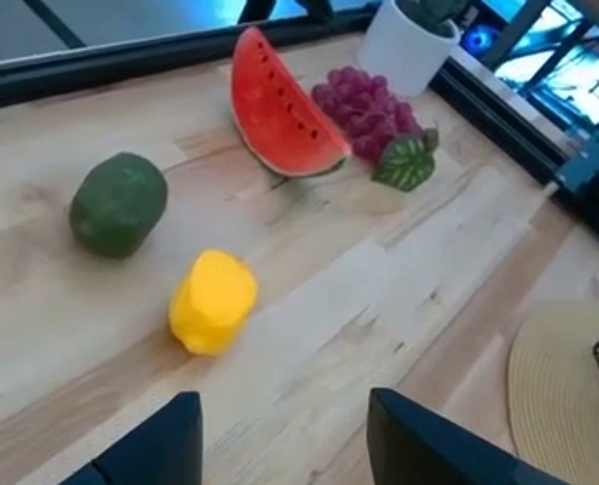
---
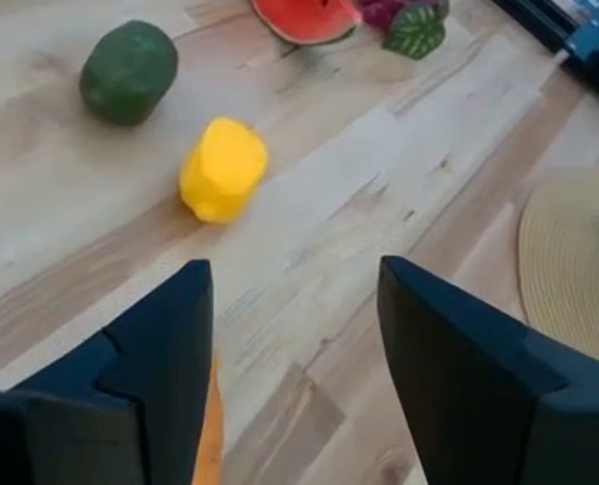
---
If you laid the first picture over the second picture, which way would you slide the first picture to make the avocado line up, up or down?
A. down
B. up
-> B
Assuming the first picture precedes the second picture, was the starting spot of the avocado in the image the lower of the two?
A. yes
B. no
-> A
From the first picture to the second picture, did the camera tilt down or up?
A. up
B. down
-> B
